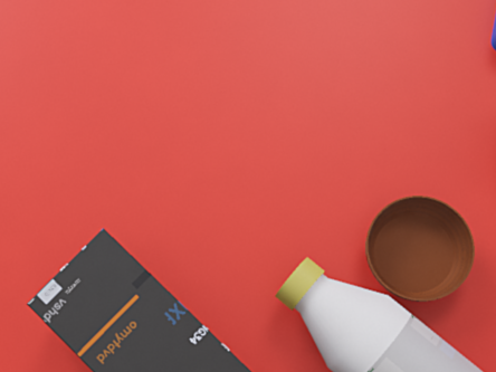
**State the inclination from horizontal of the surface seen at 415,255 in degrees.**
0

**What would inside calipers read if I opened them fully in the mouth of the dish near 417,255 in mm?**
62

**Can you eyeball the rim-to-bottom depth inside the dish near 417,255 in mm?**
18

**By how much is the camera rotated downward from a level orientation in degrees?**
74

